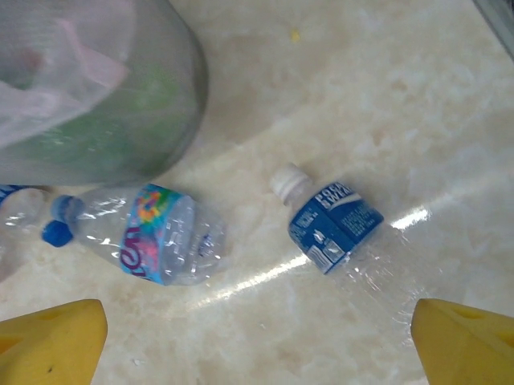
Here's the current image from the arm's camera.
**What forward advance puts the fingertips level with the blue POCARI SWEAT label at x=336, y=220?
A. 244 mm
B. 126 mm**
B. 126 mm

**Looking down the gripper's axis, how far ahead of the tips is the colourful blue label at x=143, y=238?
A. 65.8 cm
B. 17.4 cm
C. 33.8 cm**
B. 17.4 cm

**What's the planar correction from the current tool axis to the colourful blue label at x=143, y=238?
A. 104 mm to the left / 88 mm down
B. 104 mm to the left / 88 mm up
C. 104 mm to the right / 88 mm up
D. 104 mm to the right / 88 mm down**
A. 104 mm to the left / 88 mm down

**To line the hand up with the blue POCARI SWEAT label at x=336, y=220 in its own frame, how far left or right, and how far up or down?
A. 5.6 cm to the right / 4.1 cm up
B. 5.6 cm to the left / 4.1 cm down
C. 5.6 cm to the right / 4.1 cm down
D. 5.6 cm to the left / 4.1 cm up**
C. 5.6 cm to the right / 4.1 cm down

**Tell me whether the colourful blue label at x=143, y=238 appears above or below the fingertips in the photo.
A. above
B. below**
A. above

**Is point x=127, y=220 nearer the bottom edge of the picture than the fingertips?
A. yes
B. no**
B. no

